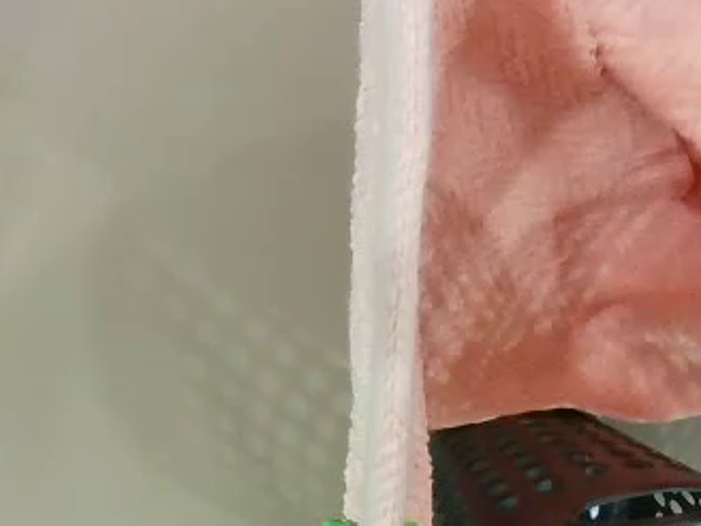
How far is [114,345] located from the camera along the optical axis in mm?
476

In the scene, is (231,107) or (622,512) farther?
(231,107)

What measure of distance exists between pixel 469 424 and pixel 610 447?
0.289ft

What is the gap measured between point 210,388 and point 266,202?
0.407ft

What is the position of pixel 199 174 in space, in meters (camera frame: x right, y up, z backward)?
(-0.092, 0.055, -0.468)

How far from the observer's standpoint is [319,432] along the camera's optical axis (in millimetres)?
498

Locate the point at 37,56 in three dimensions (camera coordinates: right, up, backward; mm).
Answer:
(-194, 133, -446)

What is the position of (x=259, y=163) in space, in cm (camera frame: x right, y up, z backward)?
(-5.5, 6.2, -47.1)

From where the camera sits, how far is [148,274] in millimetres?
473

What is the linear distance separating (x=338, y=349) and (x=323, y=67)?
0.178 meters

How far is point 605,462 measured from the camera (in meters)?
0.343

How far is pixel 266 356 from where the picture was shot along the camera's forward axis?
1.600 ft

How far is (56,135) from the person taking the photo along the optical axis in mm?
455

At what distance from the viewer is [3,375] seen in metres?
0.470

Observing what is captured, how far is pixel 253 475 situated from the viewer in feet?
1.633

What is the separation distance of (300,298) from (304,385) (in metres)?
0.057

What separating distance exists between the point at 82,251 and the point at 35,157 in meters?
0.067

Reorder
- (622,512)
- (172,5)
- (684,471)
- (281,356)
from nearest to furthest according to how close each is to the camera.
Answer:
(622,512) → (684,471) → (172,5) → (281,356)

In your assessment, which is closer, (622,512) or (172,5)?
(622,512)

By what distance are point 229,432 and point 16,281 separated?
0.562 feet

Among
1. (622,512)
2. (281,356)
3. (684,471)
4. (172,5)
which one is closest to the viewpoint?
(622,512)

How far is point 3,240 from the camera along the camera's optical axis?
45.9cm
